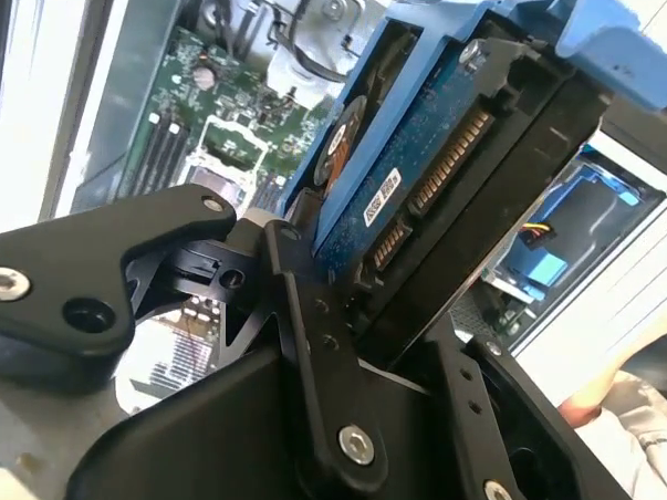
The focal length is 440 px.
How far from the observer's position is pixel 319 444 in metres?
0.060

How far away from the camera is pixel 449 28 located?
0.100 metres

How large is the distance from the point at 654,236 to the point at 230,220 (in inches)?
23.81

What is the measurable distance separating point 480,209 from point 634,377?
3.941 feet

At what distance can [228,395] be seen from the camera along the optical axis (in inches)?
2.67

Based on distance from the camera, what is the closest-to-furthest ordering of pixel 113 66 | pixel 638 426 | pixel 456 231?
pixel 456 231, pixel 113 66, pixel 638 426

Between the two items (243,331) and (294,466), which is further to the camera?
(243,331)

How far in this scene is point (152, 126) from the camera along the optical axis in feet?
1.444

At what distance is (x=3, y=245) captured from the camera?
6.6 centimetres

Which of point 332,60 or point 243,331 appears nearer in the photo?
point 243,331

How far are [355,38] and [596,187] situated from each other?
0.834 feet

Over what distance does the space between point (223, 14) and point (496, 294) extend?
0.378m

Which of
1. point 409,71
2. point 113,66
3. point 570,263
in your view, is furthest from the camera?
point 570,263

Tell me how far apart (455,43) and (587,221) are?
0.355 m

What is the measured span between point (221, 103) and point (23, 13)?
20.2cm

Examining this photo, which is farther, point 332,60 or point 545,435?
point 332,60

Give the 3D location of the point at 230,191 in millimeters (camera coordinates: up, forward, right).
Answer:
(63, 477, -113)

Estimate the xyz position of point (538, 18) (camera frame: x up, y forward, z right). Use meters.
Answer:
(0.045, 0.084, 0.039)

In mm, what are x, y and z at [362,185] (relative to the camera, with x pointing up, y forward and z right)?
(17, 114, 7)

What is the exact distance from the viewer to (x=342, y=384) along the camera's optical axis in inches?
2.83

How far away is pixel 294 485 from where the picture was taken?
2.39 inches

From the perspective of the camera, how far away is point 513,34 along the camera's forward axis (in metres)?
0.089

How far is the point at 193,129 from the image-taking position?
1.456 feet
